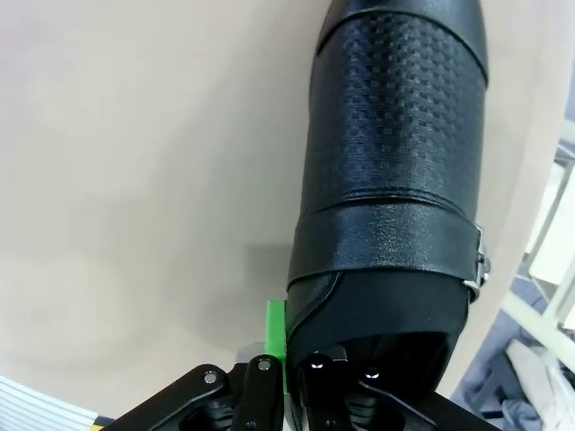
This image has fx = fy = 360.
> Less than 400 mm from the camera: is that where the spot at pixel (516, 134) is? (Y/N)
Y.
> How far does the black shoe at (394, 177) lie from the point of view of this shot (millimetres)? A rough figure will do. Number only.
113
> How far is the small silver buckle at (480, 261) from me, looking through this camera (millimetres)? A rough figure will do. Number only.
116
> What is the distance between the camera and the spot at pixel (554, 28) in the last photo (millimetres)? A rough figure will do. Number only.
151
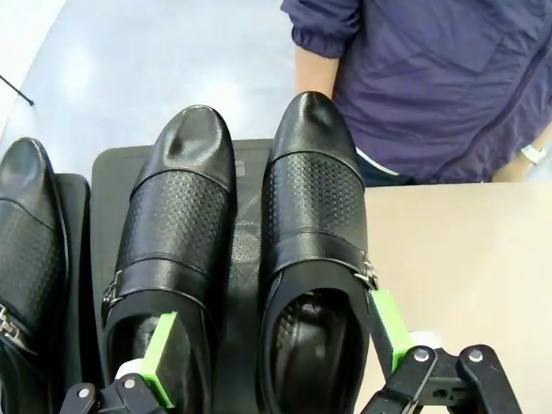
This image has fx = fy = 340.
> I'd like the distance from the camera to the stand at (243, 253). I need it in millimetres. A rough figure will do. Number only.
267
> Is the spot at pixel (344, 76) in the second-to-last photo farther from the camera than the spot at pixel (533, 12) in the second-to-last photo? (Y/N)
N.
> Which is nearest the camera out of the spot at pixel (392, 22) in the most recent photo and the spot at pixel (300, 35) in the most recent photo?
spot at pixel (392, 22) in the most recent photo
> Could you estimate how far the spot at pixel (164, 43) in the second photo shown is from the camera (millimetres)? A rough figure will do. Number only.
1439
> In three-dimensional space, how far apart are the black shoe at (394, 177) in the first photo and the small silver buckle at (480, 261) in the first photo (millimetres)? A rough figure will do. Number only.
45
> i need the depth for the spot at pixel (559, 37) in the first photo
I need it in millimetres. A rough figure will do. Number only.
153
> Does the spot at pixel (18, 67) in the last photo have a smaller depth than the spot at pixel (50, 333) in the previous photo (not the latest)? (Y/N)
N.
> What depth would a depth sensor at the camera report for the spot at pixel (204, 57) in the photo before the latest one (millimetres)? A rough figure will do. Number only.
166
